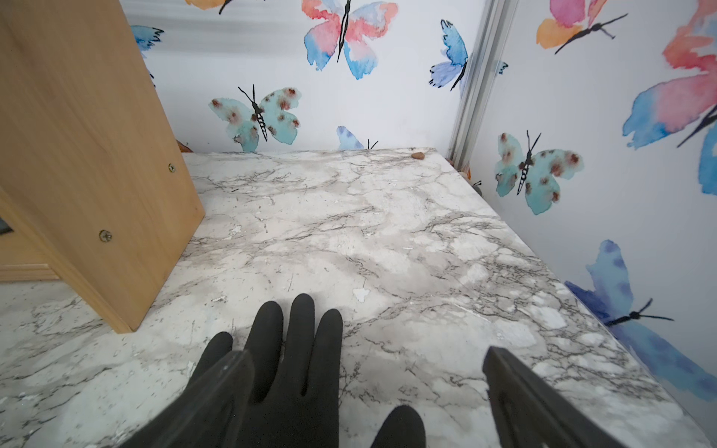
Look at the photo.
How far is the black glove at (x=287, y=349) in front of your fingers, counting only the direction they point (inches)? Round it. The black glove at (x=287, y=349): 2in.
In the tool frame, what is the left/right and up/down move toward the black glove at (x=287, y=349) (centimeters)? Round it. It's 5cm to the left and 6cm down in the gripper's frame.
